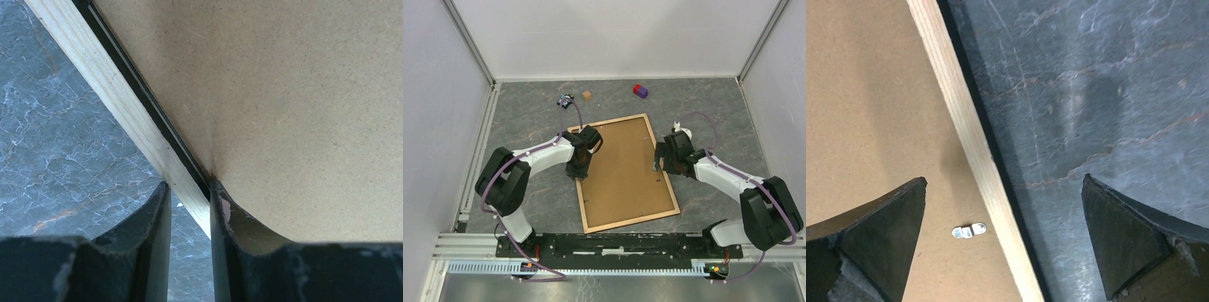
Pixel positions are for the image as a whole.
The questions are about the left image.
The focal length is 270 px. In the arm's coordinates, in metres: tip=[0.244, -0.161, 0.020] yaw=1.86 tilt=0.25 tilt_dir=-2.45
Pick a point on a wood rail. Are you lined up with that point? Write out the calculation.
Wood rail: pixel (112, 88)
Where the gripper would land: (192, 174)
Error right in the image ~ -0.037 m
Error up in the image ~ 0.052 m
Image right, in the arm's axes = (cos(yaw), sin(yaw)) = (cos(1.86), sin(1.86)) = (-0.285, 0.958)
Image up, in the arm's axes = (-sin(yaw), cos(yaw)) = (-0.958, -0.285)
Move = error right * image right + error up * image up = -0.037 * (-0.285, 0.958) + 0.052 * (-0.958, -0.285) = (-0.039, -0.050) m
Goal = tip + move = (0.244, -0.161) + (-0.039, -0.050) = (0.205, -0.211) m
Distance to move = sqrt((-0.039)**2 + (-0.050)**2) = 0.063 m
Lined up (within 0.02 m)? 0.063 >= 0.02, so no
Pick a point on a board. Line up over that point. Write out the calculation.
Board: pixel (313, 107)
Where the gripper would land: (192, 174)
Error right in the image ~ 0.056 m
Error up in the image ~ 0.046 m
Image right, in the arm's axes = (cos(yaw), sin(yaw)) = (cos(1.86), sin(1.86)) = (-0.285, 0.958)
Image up, in the arm's axes = (-sin(yaw), cos(yaw)) = (-0.958, -0.285)
Move = error right * image right + error up * image up = 0.056 * (-0.285, 0.958) + 0.046 * (-0.958, -0.285) = (-0.060, 0.041) m
Goal = tip + move = (0.244, -0.161) + (-0.060, 0.041) = (0.184, -0.120) m
Distance to move = sqrt((-0.060)**2 + 0.041**2) = 0.073 m
Lined up before moving (within 0.02 m)? 0.073 >= 0.02, so no
